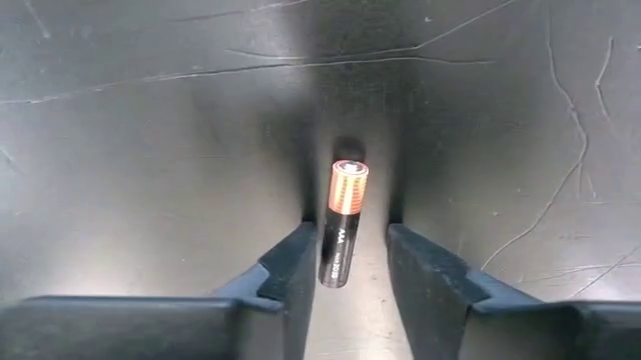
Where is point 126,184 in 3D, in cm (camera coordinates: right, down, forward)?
(-6.1, 0.1, 9.9)

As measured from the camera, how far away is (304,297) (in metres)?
0.08

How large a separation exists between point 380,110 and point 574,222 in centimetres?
6.9

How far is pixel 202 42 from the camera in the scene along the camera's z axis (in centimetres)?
8.0

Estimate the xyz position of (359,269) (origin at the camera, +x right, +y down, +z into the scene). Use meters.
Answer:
(0.012, 0.029, 0.110)

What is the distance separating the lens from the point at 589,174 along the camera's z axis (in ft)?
0.30

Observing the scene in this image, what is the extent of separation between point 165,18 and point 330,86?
1.70 inches

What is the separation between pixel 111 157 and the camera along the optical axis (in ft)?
0.31

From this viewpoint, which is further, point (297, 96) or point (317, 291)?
point (317, 291)

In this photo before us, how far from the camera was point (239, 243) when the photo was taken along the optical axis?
0.353 feet

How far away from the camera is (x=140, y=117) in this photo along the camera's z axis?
3.50 inches

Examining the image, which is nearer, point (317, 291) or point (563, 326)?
point (563, 326)

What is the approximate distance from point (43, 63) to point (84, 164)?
2.9cm

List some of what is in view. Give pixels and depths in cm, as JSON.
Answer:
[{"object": "dark copper-banded battery", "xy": [343, 225], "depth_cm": 9.4}]

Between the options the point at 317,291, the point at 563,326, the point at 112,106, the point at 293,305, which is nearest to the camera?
the point at 563,326

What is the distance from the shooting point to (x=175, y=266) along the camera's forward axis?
0.11m

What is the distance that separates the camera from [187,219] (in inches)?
4.09

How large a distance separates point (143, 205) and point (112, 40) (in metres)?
0.05
